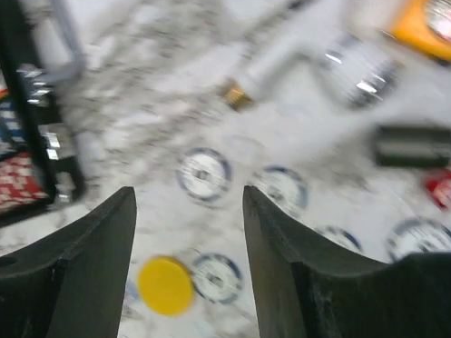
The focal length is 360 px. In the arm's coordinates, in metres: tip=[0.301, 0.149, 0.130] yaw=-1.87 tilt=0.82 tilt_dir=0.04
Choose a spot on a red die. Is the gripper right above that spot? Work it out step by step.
Red die: pixel (446, 188)
Spot straight below the gripper: (250, 159)
Offset right in the image ≈ 0.125 m
Offset up in the image ≈ -0.014 m
Image right, in the arm's axes = (cos(yaw), sin(yaw)) = (cos(-1.87), sin(-1.87)) = (-0.295, -0.956)
Image up, in the arm's axes = (-sin(yaw), cos(yaw)) = (0.956, -0.295)
Move = offset right × image right + offset up × image up = 0.125 × (-0.295, -0.956) + (-0.014) × (0.956, -0.295) = (-0.050, -0.115) m
New position = tip + move = (0.301, 0.149) + (-0.050, -0.115) = (0.251, 0.034) m
Length of the move = √((-0.050)² + (-0.115)²) = 0.125 m
Lined up (within 0.02 m)? 0.125 ≥ 0.02, so no
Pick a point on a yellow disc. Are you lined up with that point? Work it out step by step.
Yellow disc: pixel (163, 283)
Spot straight below the gripper: (250, 159)
Offset right in the image ≈ -0.072 m
Offset up in the image ≈ -0.106 m
Image right, in the arm's axes = (cos(yaw), sin(yaw)) = (cos(-1.87), sin(-1.87)) = (-0.295, -0.956)
Image up, in the arm's axes = (-sin(yaw), cos(yaw)) = (0.956, -0.295)
Move = offset right × image right + offset up × image up = -0.072 × (-0.295, -0.956) + (-0.106) × (0.956, -0.295) = (-0.080, 0.100) m
New position = tip + move = (0.301, 0.149) + (-0.080, 0.100) = (0.221, 0.249) m
Length of the move = √((-0.080)² + 0.100²) = 0.128 m
Lined up (within 0.02 m)? 0.128 ≥ 0.02, so no
